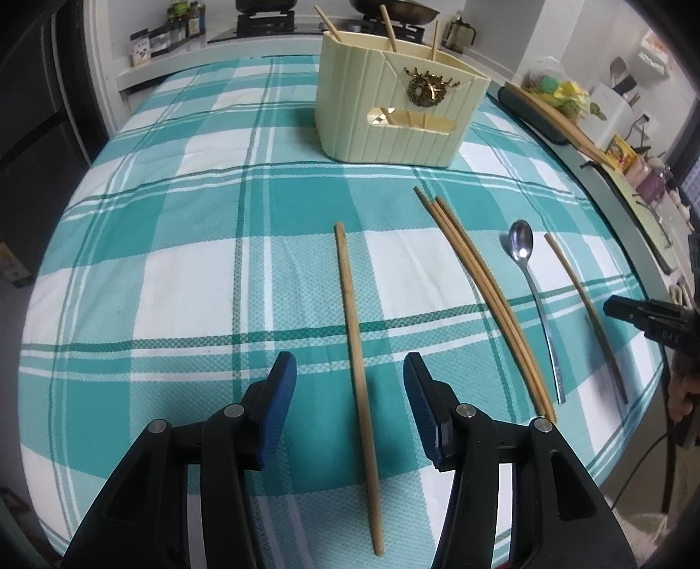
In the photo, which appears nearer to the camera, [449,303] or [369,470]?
[369,470]

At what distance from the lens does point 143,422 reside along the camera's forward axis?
0.116 metres

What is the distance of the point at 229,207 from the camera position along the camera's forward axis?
20.3 cm

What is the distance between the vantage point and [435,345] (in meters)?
0.172

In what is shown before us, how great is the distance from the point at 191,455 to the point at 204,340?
0.097m

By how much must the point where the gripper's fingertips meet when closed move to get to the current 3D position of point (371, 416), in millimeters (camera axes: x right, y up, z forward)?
(14, -38, 13)

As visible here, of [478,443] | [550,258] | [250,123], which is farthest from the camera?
[250,123]

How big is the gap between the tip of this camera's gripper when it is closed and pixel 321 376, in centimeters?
3.0

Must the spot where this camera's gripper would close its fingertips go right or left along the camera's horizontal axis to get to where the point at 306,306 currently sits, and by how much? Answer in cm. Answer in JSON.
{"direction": "left", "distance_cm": 2.6}

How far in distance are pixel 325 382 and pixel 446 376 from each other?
0.256 ft

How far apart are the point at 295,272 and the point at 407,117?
178mm

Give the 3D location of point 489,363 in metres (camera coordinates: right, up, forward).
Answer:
(0.101, -0.052, 0.168)

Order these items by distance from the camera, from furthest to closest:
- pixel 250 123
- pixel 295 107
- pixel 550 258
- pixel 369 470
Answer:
pixel 295 107
pixel 250 123
pixel 550 258
pixel 369 470

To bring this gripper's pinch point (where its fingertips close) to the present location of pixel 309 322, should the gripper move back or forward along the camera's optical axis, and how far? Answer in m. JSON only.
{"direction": "forward", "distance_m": 0.036}

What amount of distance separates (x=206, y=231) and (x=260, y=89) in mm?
327

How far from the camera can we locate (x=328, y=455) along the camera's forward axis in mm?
129

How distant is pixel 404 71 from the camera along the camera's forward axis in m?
0.167

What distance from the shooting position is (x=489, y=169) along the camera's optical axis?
30.3 cm

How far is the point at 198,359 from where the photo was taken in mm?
143

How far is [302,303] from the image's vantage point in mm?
171

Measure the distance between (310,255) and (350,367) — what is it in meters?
0.084

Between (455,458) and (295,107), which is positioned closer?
(455,458)

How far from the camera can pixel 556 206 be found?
0.300m

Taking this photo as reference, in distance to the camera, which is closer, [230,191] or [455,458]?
[455,458]

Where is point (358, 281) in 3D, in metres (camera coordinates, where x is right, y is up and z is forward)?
(0.007, 0.006, 0.186)

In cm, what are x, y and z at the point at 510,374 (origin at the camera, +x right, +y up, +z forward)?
(12.0, -6.2, 16.6)

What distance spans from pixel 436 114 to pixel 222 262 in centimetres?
23.3
